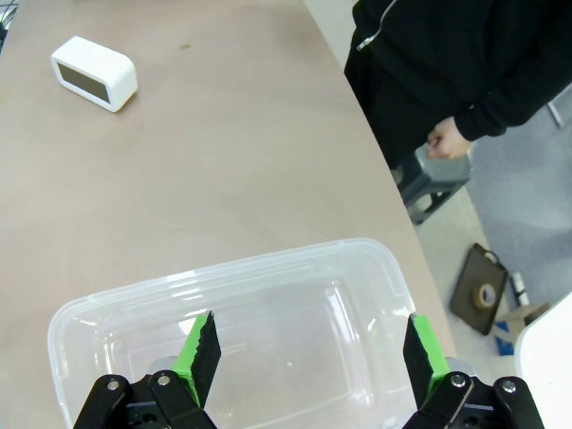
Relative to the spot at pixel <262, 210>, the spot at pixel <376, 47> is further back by 6.4 in.
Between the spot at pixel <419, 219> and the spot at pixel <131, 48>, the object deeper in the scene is the spot at pixel <419, 219>.
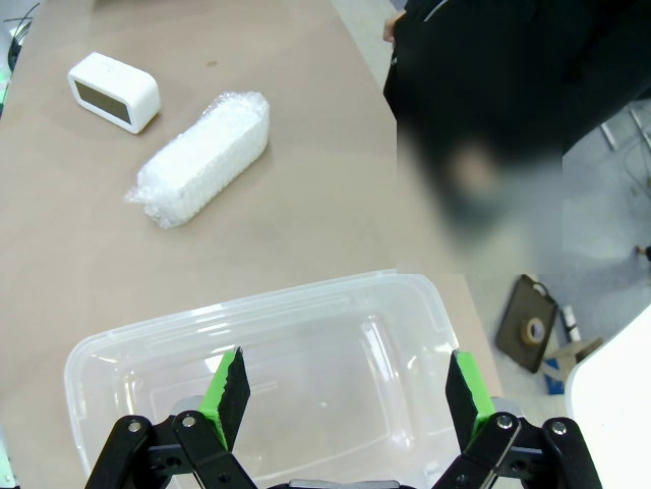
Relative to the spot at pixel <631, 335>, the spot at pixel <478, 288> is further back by 38.3 in.
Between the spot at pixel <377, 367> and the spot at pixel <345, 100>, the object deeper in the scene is the spot at pixel <345, 100>.
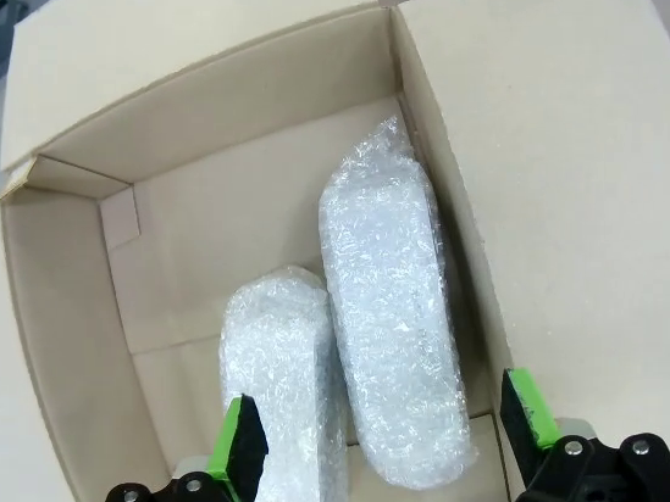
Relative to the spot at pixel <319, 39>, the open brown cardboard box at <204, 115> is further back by 1.8 in.
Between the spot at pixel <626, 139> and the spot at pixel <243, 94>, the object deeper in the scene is the spot at pixel <243, 94>.
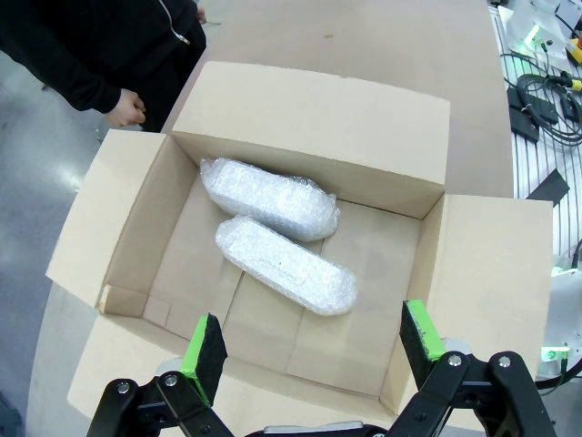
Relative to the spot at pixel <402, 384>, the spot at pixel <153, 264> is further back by 5.3 in.
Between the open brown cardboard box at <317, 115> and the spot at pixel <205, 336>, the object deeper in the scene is the open brown cardboard box at <317, 115>.
